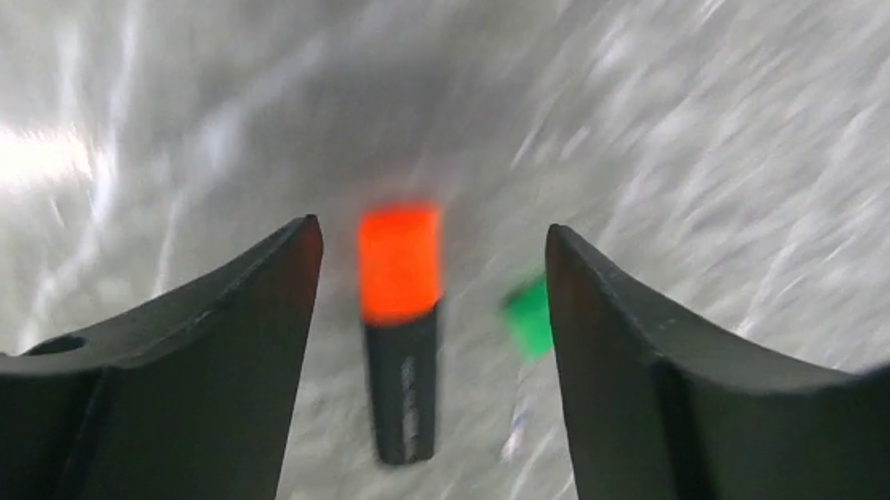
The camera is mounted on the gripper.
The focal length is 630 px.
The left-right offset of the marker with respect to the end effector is 14 millimetres left.
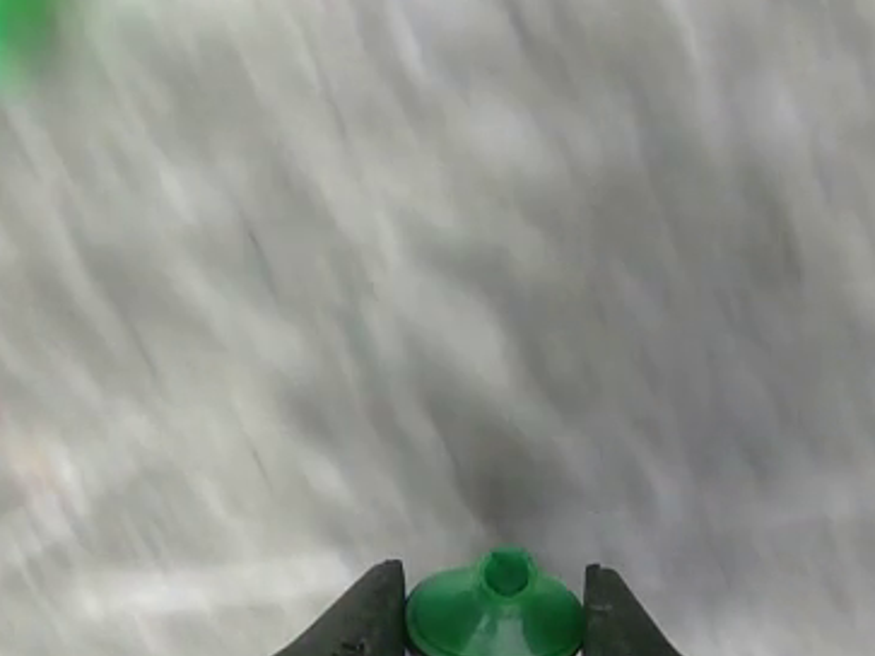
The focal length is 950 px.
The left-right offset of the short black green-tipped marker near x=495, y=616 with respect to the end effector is 1 millimetre right.
